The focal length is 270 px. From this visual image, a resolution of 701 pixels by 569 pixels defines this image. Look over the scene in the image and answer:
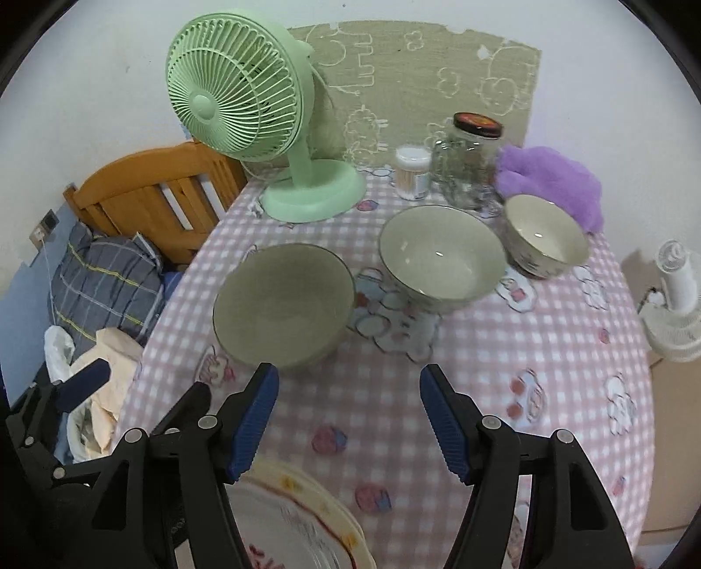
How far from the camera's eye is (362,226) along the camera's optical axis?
14.48 inches

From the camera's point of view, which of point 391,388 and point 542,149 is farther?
point 542,149

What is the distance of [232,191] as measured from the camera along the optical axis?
525mm

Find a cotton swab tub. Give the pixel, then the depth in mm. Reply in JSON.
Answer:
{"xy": [412, 173], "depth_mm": 355}

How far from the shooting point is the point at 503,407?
0.710 feet

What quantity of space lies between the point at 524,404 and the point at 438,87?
17.77 inches

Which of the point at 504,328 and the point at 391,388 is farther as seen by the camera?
the point at 504,328

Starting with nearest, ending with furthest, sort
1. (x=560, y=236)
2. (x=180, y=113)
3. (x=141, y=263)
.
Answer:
1. (x=180, y=113)
2. (x=560, y=236)
3. (x=141, y=263)

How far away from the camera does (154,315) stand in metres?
0.672

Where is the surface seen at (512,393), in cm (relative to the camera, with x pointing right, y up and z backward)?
(16.4, -9.3, -22.2)

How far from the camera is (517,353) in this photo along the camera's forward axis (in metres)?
0.245

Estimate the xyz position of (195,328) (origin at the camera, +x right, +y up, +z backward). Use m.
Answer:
(-0.191, -0.035, -0.298)

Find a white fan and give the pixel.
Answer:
[677,307]

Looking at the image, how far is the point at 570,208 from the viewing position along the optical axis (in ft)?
1.005

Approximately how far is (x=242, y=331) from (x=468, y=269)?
0.787 feet

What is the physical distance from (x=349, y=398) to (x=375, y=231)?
0.223 meters

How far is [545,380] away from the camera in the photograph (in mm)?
222

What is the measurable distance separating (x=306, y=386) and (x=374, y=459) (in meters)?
0.095

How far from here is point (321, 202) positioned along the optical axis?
14.97 inches

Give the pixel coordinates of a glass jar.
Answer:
(469,162)
